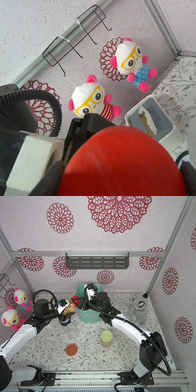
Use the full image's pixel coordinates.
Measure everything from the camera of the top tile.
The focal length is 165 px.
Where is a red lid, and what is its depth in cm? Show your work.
Location: (121, 178)
Endpoints: (62, 177), (182, 177)
Size in the image = 182 − 62 = 120 px
Actual size ≈ 5.7 cm
Distance = focal length × actual size ÷ size in the image = 165 × 5.7 ÷ 120 = 7.8 cm
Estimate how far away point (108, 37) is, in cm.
64.4
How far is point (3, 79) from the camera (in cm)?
52.9
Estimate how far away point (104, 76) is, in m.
0.67
